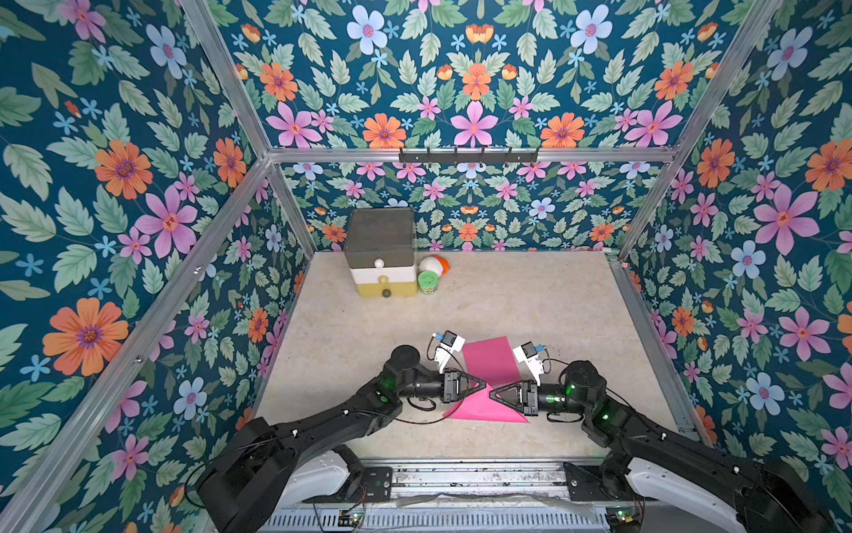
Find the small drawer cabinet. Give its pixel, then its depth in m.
(379, 250), 0.949 m
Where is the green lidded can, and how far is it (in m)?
(429, 280), 1.076 m
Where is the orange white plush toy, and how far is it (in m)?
(437, 264), 1.118 m
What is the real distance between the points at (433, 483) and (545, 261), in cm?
80.5
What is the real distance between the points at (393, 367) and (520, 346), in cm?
27.8
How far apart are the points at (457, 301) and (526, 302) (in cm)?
23.0
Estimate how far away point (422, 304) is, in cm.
108.4
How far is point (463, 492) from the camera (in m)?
0.741
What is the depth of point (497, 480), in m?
0.759
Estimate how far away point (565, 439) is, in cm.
81.9
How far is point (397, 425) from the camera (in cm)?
84.2
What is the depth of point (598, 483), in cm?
74.2
